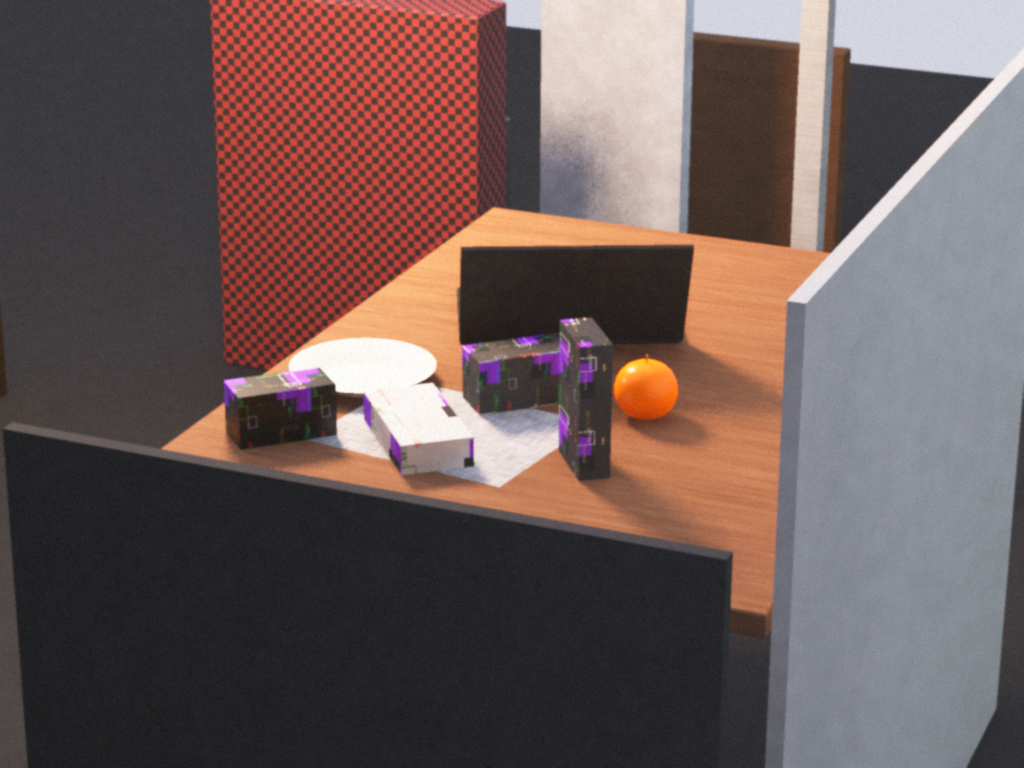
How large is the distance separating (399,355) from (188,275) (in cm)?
252.1

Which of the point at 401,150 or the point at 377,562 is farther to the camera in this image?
the point at 401,150

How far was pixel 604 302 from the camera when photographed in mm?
3447

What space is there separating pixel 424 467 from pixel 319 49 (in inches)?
81.91

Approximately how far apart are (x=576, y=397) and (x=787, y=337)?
0.478 metres

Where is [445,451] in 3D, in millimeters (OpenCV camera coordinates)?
(-80, 81, 3110)

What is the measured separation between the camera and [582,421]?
3064mm

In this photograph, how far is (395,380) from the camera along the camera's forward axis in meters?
3.377

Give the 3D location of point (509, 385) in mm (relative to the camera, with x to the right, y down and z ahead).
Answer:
(-3, 2, 3279)

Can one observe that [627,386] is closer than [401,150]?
Yes

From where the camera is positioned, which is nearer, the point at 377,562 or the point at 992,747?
the point at 377,562

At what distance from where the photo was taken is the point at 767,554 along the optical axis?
290.9 centimetres

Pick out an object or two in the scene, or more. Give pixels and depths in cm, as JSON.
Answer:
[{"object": "laptop", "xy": [574, 288], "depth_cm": 342.2}, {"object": "plate", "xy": [367, 364], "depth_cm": 342.9}]

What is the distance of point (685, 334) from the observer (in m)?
3.550

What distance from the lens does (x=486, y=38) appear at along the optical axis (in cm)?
493.4

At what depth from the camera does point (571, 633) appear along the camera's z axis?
8.730 ft

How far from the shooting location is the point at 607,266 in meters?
3.389

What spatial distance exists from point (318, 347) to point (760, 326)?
61.5 cm
